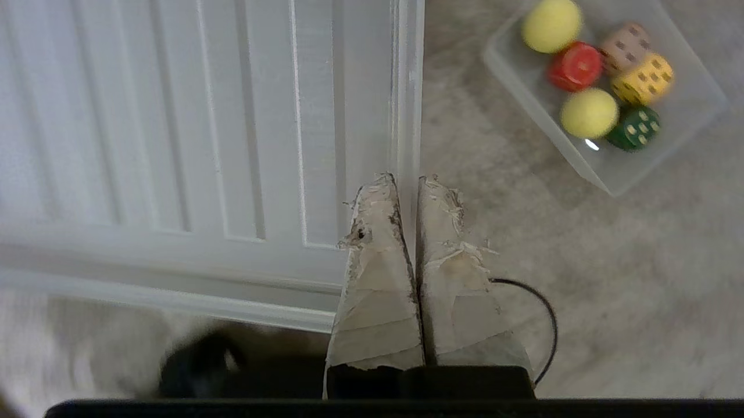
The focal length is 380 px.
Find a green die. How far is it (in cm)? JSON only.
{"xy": [636, 128], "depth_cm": 49.1}
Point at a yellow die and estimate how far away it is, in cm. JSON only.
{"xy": [641, 85], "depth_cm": 47.5}
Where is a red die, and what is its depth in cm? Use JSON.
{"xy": [574, 70], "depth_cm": 47.2}
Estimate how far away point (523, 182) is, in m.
0.556
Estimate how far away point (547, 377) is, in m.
0.635
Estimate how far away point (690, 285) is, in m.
0.586
